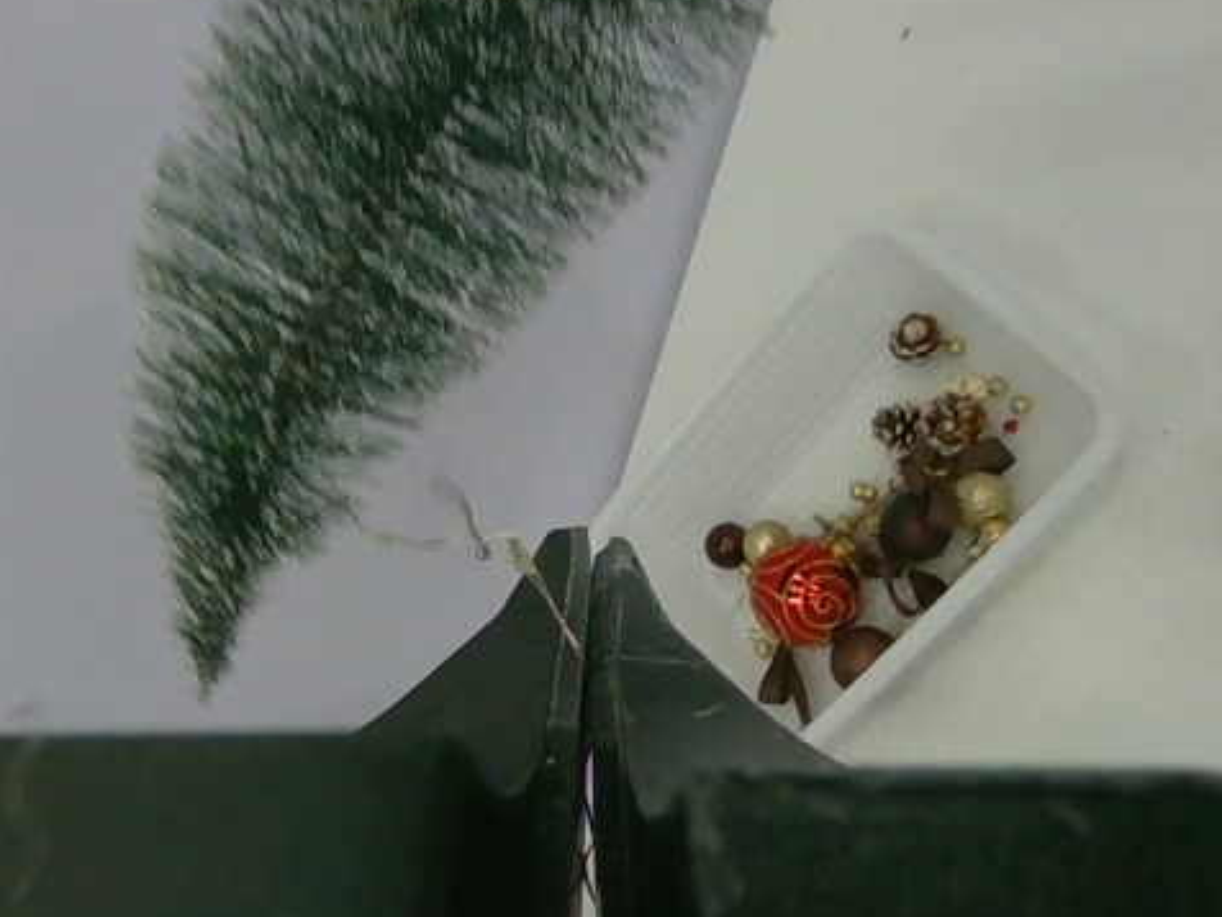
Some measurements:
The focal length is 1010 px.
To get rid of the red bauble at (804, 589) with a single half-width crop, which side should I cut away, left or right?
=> Right
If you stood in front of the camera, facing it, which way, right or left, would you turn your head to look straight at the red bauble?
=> Left
